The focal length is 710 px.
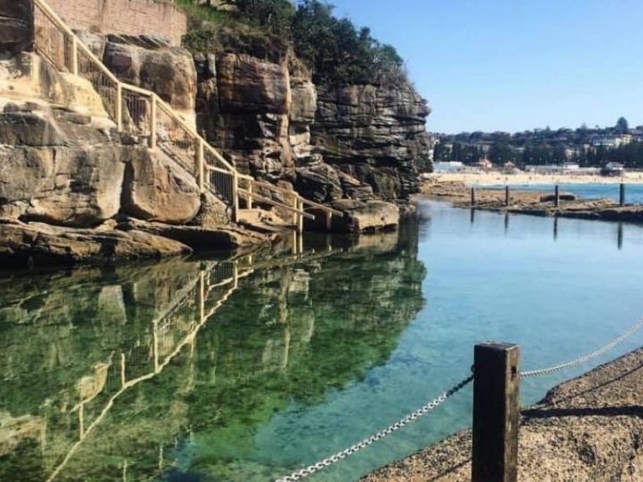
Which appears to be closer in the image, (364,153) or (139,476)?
(139,476)

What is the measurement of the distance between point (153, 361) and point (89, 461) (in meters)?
3.24

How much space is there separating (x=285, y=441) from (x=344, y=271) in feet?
36.4

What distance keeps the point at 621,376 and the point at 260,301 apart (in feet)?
26.9

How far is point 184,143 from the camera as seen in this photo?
72.6ft

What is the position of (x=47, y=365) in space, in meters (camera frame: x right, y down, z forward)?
(-3.54, 1.61, 9.26)

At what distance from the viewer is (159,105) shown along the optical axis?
20578 millimetres

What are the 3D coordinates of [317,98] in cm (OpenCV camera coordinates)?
(-17, -713, 3543)

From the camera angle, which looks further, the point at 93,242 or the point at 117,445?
the point at 93,242

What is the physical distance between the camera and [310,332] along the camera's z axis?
11300 mm

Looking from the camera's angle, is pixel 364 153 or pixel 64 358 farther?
pixel 364 153

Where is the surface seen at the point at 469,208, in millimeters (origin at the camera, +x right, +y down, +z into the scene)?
(9144, -2023, 43329)

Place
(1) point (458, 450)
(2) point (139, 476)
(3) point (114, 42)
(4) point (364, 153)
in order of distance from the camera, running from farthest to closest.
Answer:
(4) point (364, 153) > (3) point (114, 42) > (2) point (139, 476) > (1) point (458, 450)

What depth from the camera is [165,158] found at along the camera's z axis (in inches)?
798

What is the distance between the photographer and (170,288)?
14840 mm

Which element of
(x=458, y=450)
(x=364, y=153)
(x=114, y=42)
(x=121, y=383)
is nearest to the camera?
(x=458, y=450)

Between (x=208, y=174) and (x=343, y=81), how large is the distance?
15976 millimetres

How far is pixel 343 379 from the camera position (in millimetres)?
8808

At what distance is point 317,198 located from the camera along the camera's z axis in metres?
31.1

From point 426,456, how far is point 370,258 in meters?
15.5

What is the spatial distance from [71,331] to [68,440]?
15.8 ft

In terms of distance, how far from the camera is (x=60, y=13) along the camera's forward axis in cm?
2239

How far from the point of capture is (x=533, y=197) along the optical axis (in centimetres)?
4819
